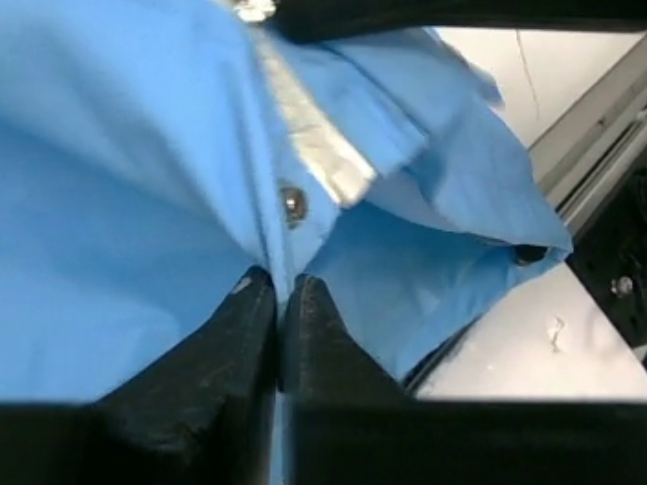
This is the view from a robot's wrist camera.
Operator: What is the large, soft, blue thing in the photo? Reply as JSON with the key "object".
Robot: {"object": "cloth"}
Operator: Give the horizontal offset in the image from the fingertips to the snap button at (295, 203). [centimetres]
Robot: right by 0.2
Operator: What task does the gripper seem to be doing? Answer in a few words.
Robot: Gripping and handling a piece of fabric
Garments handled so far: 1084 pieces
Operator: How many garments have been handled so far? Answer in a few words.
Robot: 1084 pieces
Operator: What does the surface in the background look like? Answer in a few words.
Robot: A white surface with dark marks
